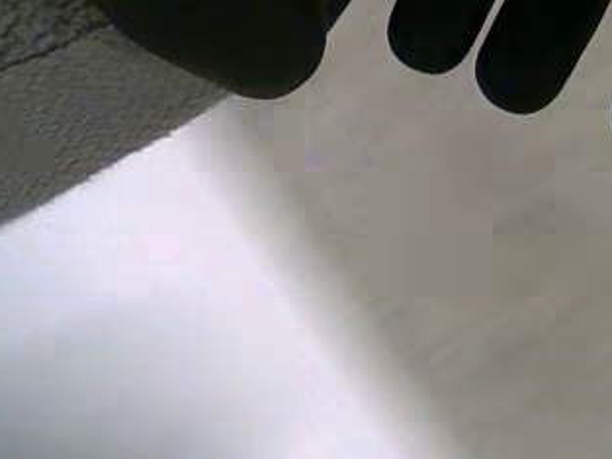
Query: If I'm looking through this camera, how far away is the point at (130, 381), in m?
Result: 0.395 m
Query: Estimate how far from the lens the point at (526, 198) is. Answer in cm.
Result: 50.7 cm
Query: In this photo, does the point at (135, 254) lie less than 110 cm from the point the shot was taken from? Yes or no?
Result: yes
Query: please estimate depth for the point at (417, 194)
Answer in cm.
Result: 53.7 cm
